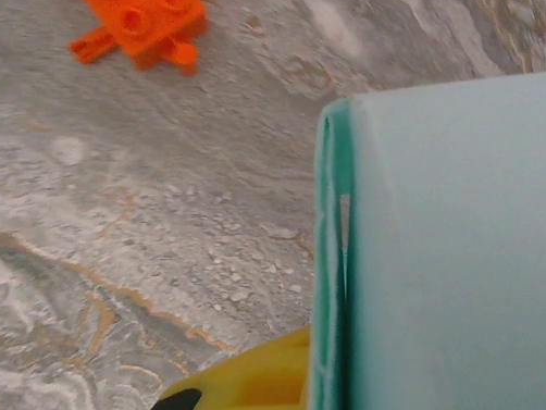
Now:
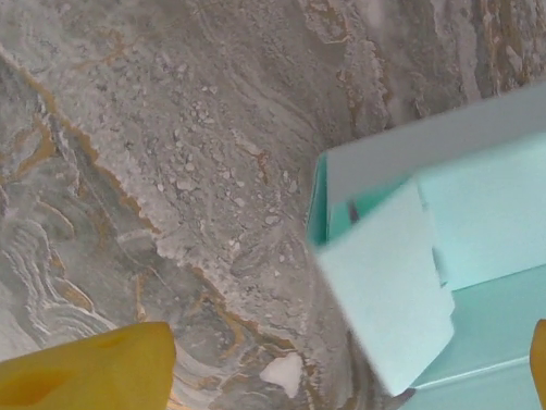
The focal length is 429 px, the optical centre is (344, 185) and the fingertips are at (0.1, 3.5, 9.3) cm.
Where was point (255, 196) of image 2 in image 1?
[307, 276]
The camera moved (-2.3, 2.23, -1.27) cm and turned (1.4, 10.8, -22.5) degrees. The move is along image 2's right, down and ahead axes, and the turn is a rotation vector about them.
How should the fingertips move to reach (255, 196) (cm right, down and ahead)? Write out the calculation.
Same point in image 1: (307, 276)
Lens distortion: small
With the camera's turn undone = (307, 276) rotated by (-1.4, -10.8, 22.5) degrees = (189, 253)
Parallax in x = 189 − 255 = -66 px
Pixels from centre = 189 − 344 = -155 px
Depth = (focal length × move right − pixels from centre × move ahead) ÷ parallax = (429 × (-2.3) − (-155) × (-1.27)) ÷ (-66) = (-986.7 − 196.85) ÷ (-66) = -1183.55 ÷ (-66) = 17.9 cm
Right of the camera = (x − centre x) × depth ÷ focal length = (255 − 344) × 17.9 ÷ 429 = -3.7 cm
Down from the camera = (y − centre y) × depth ÷ focal length = (196 − 185) × 17.9 ÷ 429 = 0.5 cm
Offset = (right, down, depth) − fingertips = (-3.7, 0.5, 17.9) − (0.1, 3.5, 9.3) = (-3.8, -3.0, 8.6) cm
Between the fingers? no
